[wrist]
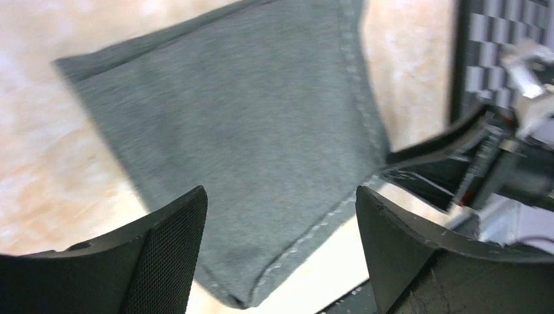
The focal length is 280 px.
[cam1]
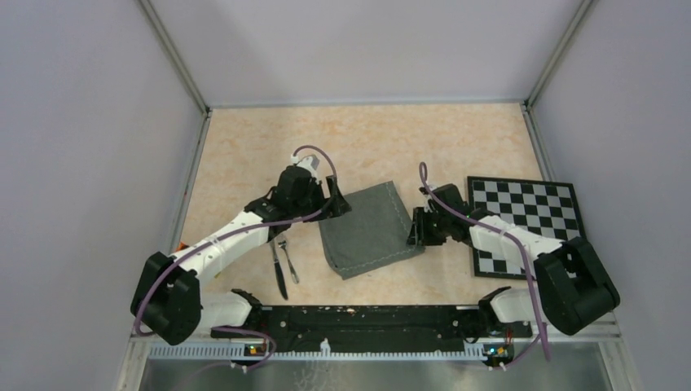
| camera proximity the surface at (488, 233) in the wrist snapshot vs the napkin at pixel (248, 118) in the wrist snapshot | the napkin at pixel (248, 118) in the wrist snapshot |
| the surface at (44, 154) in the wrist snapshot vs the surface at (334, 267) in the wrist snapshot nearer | the surface at (44, 154) in the wrist snapshot |
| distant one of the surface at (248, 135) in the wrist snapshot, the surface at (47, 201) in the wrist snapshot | the surface at (248, 135) in the wrist snapshot |
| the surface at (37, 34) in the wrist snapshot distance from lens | 16.9 cm |
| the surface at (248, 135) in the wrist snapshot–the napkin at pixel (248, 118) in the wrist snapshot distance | 1.4 cm |
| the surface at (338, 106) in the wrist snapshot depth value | 30.4 cm |
